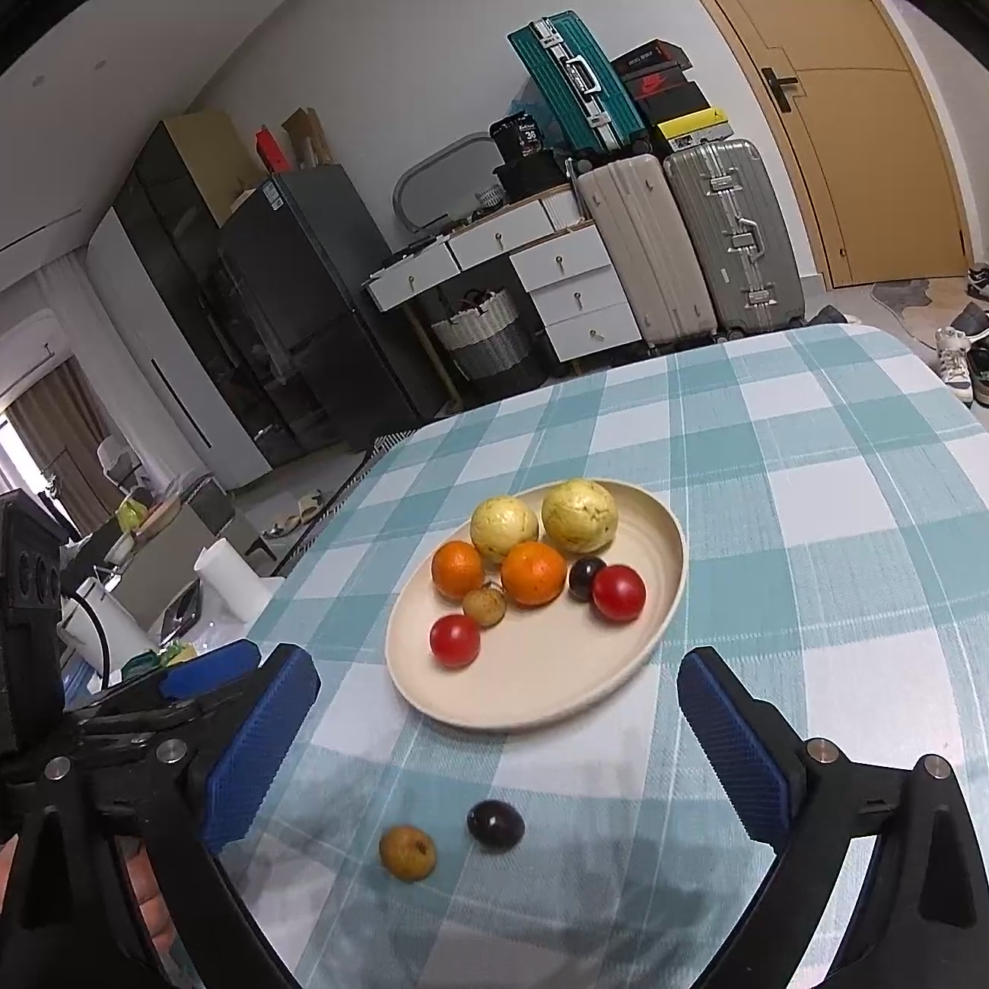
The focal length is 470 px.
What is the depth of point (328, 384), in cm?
222.8
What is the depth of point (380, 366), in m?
2.04
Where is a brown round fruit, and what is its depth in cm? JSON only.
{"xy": [405, 850], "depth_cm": 17.2}
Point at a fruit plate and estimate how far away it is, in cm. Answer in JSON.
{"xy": [548, 660], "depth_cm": 25.5}
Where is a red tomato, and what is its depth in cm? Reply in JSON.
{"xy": [620, 592], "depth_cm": 24.0}
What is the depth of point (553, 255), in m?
1.51
